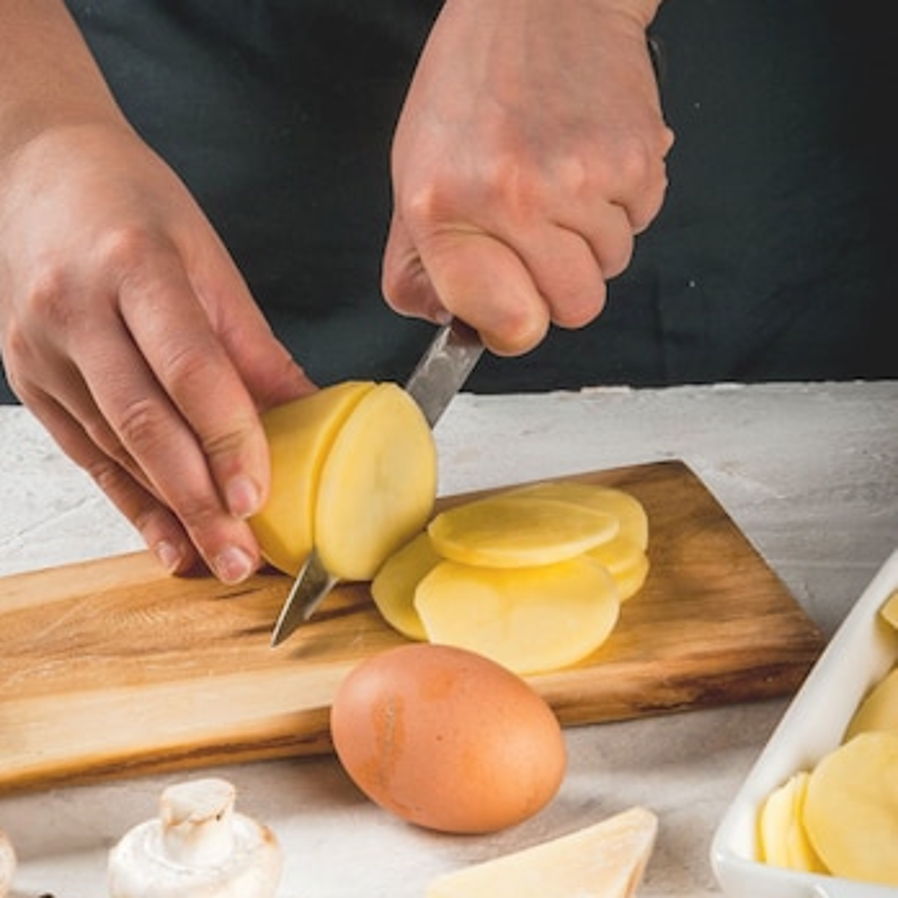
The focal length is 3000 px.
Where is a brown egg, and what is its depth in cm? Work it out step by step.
Position in the image: (447, 739)
Edge pixels: (336, 698), (561, 780)
Size in pixels = √((561 − 336)² + (780 − 698)²) = 239 px
Physical size ≈ 5.9 cm
Depth = focal length × physical size ÷ size in pixels = 3000 × 5.9 ÷ 239 = 74.1 cm
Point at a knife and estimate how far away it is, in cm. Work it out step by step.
Position in the image: (432, 406)
Edge pixels: (274, 643), (468, 326)
Size in pixels = √((468 − 274)² + (643 − 326)²) = 372 px
Physical size ≈ 10.7 cm
Depth = focal length × physical size ÷ size in pixels = 3000 × 10.7 ÷ 372 = 86.3 cm
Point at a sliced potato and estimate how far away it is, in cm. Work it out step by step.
Position in the image: (519, 612)
Edge pixels: (416, 607), (618, 615)
Size in pixels = √((618 − 416)² + (615 − 607)²) = 202 px
Physical size ≈ 5.4 cm
Depth = focal length × physical size ÷ size in pixels = 3000 × 5.4 ÷ 202 = 80.2 cm
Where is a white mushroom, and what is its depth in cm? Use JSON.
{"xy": [194, 868], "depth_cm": 70.9}
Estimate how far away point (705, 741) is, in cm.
79.4
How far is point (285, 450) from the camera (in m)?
0.830
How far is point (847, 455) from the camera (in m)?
0.952
